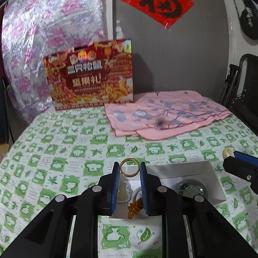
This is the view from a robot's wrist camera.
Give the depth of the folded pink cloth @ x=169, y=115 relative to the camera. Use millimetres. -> It's 411 mm away.
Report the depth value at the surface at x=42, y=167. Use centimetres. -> 23.9 cm.
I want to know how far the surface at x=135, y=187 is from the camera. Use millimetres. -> Depth: 207 mm.
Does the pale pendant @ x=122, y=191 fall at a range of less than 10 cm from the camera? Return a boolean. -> False
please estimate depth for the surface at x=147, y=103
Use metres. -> 0.496 m from the camera.
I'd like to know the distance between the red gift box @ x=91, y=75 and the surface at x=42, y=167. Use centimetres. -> It comes to 38.4 cm.
